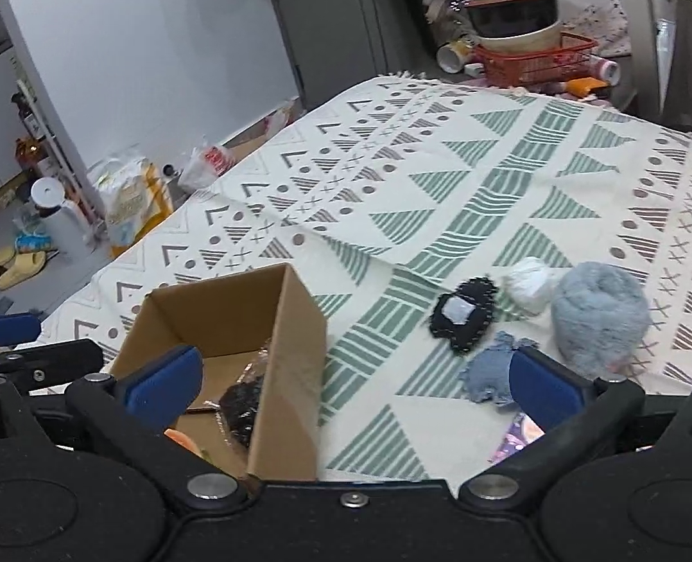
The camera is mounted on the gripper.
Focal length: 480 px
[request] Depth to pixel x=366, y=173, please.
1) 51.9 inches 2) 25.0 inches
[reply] 2
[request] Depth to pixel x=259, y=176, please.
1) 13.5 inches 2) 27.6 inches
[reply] 2
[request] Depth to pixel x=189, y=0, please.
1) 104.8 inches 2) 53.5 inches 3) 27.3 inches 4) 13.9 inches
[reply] 2
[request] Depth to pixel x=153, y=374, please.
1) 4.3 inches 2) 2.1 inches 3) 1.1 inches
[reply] 1
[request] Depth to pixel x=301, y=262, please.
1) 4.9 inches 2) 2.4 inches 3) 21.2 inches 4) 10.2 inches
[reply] 3
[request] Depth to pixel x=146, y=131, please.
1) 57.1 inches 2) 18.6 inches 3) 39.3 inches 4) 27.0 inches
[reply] 1
